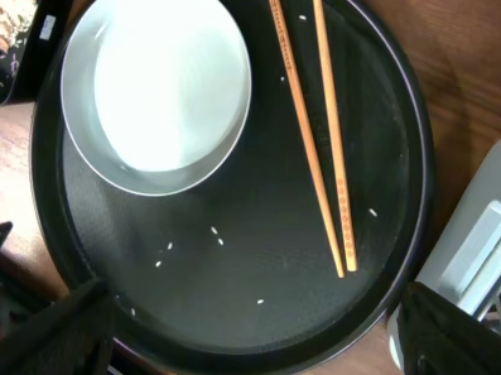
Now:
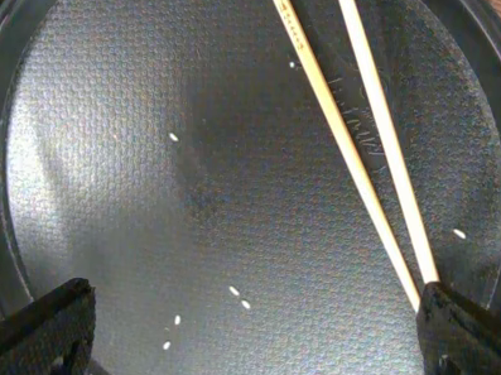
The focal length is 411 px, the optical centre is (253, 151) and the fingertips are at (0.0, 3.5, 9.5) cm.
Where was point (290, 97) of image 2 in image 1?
[279, 102]
